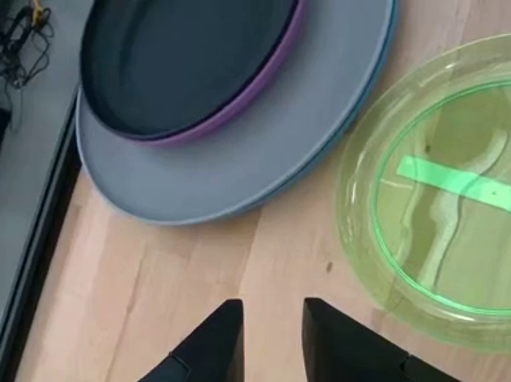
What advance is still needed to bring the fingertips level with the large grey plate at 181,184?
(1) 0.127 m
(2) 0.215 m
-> (2)
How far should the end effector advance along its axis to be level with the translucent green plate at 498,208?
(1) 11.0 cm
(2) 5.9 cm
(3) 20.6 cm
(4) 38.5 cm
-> (1)
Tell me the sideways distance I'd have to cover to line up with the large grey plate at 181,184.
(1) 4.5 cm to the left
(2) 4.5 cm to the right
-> (1)
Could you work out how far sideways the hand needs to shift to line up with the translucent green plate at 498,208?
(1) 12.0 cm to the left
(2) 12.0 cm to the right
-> (2)
